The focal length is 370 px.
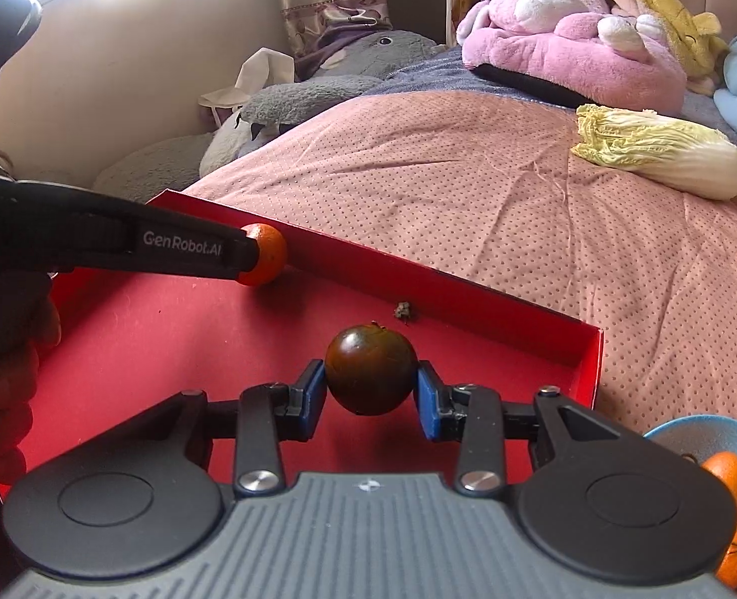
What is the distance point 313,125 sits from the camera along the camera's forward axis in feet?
1.37

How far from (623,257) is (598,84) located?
0.28 m

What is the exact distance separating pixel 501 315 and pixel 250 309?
0.475 ft

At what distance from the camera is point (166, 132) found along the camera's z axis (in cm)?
101.0

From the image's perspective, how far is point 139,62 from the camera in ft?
2.69

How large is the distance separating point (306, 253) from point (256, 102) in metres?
0.69

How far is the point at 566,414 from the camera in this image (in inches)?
3.22

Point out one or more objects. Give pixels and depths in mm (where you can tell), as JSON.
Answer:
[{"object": "blue bowl", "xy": [712, 439]}, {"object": "dark red-green tomato", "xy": [371, 377], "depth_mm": 123}, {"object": "tray", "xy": [470, 287], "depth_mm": 184}]

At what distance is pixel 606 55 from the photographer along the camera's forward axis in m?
0.32

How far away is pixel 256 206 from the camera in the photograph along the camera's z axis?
0.968 ft

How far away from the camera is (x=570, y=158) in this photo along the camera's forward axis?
0.32 metres

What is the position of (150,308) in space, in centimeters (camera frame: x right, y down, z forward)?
(-14.8, 0.7, 22.5)

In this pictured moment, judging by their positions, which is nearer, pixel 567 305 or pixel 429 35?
pixel 567 305

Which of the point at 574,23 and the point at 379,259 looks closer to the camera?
the point at 379,259

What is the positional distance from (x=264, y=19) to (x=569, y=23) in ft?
3.94

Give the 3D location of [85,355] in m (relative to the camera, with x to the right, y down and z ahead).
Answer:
(-0.189, 0.040, 0.197)

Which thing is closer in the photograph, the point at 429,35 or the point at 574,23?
the point at 574,23

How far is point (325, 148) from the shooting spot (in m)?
0.35
